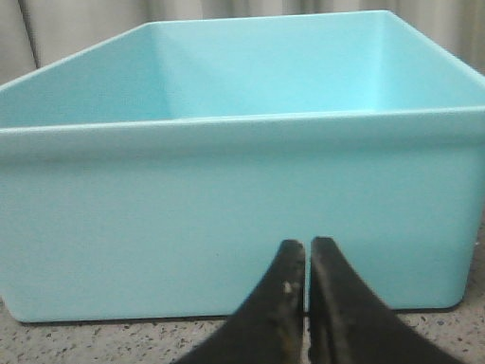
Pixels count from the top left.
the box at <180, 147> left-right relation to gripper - left
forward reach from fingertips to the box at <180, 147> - 7.8 centimetres
